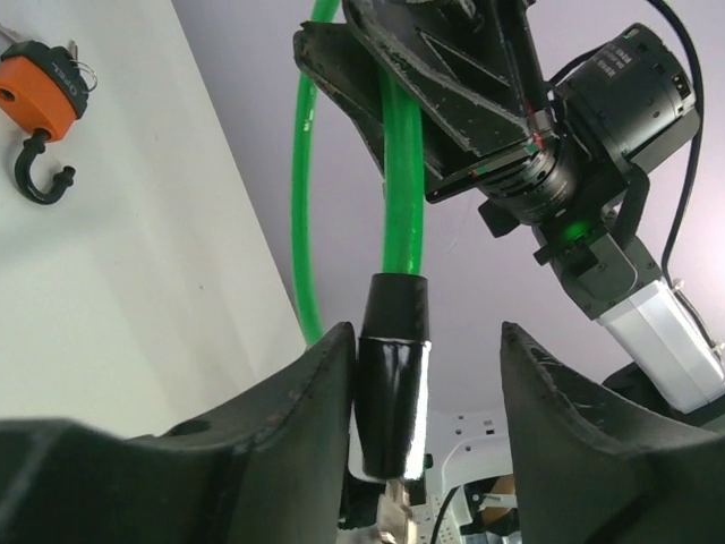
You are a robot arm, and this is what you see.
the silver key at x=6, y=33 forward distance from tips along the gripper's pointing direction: 22.1 cm.
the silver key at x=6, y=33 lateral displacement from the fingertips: 25.9 cm to the left.
